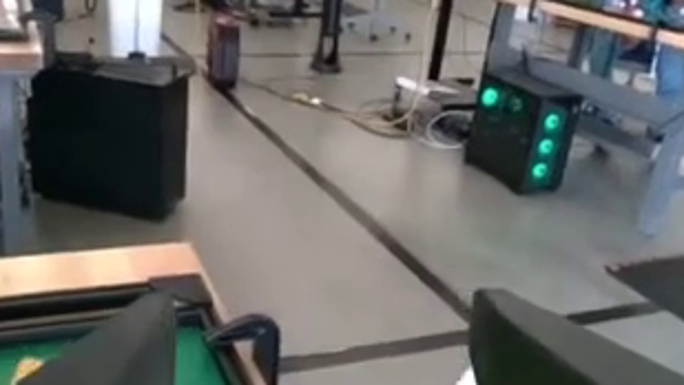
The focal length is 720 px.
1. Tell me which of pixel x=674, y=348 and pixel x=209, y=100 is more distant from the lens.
Pixel x=209, y=100.
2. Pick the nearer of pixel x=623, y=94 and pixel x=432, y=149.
Pixel x=623, y=94.
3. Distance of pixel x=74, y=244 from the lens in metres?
Around 2.61 m.
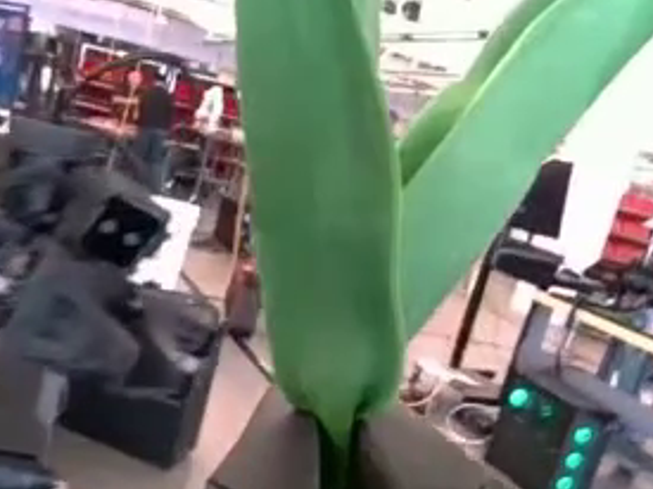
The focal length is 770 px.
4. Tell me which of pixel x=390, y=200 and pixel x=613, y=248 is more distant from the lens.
Pixel x=613, y=248.
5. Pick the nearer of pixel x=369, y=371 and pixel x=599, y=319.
Pixel x=369, y=371.
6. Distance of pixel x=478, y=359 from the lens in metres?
Around 5.22 m.
